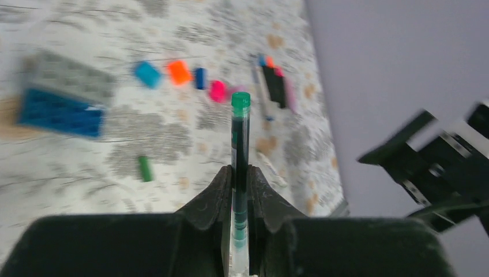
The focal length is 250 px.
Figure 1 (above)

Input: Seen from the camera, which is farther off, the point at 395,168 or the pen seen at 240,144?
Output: point at 395,168
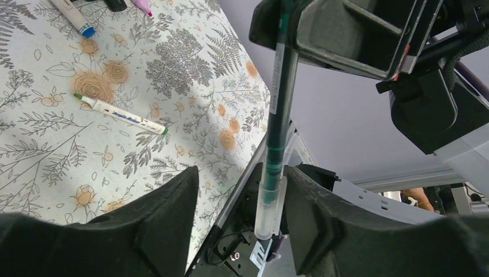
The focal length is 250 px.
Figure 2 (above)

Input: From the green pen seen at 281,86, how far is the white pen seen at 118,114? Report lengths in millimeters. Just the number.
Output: 244
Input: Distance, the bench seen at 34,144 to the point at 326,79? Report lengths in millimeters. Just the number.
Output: 540
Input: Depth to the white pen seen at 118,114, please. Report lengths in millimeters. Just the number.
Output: 286
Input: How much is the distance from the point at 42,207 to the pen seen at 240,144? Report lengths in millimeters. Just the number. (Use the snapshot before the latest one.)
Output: 217
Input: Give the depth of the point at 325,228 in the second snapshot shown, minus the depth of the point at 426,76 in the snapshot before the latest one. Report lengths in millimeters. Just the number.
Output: -559
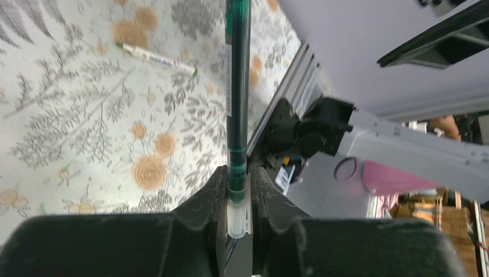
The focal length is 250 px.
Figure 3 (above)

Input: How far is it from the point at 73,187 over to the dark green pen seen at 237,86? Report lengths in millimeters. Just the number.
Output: 236
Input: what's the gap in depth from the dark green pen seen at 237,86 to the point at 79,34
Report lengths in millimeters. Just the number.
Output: 171
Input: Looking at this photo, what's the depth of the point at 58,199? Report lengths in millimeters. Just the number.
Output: 238
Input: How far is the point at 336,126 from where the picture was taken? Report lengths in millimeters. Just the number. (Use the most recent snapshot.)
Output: 356
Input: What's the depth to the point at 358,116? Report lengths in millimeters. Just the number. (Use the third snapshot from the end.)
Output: 746
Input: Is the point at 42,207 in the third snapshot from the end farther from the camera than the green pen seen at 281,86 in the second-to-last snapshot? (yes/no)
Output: yes
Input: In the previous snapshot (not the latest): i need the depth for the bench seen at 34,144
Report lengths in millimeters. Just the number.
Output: 225
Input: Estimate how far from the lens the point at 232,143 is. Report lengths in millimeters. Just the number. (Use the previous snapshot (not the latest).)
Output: 448
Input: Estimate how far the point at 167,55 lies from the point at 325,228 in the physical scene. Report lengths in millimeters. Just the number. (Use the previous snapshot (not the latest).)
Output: 374
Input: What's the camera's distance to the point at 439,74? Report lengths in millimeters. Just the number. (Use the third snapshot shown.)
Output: 574
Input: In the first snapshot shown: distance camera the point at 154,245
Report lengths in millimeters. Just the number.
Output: 32
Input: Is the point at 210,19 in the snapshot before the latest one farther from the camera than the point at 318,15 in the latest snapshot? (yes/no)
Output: no
